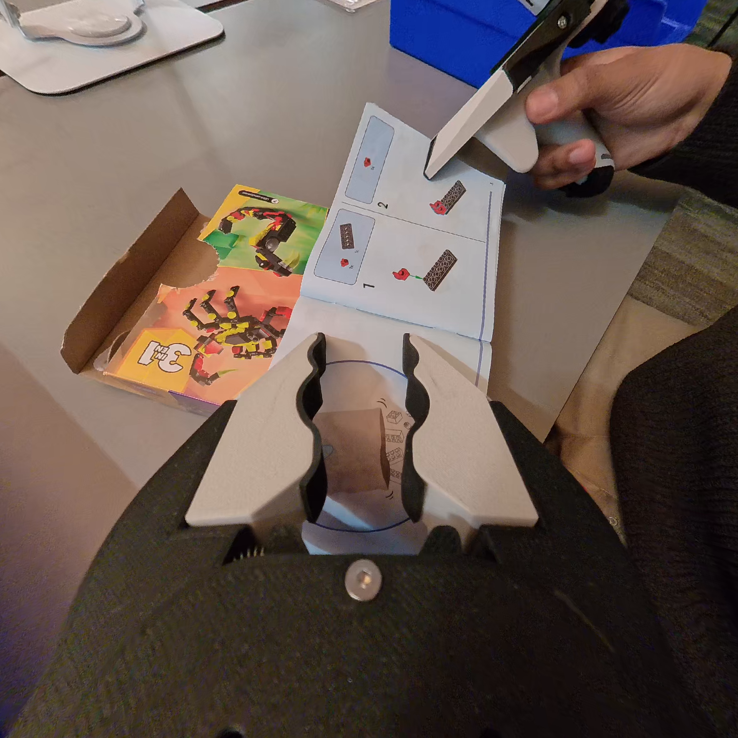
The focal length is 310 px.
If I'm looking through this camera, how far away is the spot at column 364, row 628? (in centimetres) The photo places the spot at column 364, row 628 at a depth of 4.5 cm.
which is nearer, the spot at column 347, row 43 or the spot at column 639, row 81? In the comparison between the spot at column 347, row 43 and the spot at column 639, row 81, the closer to the camera is the spot at column 639, row 81.
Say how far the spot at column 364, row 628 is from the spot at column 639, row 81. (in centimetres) A string stretched from the spot at column 364, row 628 to the spot at column 639, row 81 would measure 31.4 cm.
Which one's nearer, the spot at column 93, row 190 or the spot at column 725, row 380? Between the spot at column 93, row 190 and the spot at column 725, row 380, the lens is nearest to the spot at column 725, row 380.
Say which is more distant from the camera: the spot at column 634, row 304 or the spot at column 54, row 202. Of the spot at column 634, row 304 and the spot at column 54, row 202, the camera is farther from the spot at column 634, row 304.
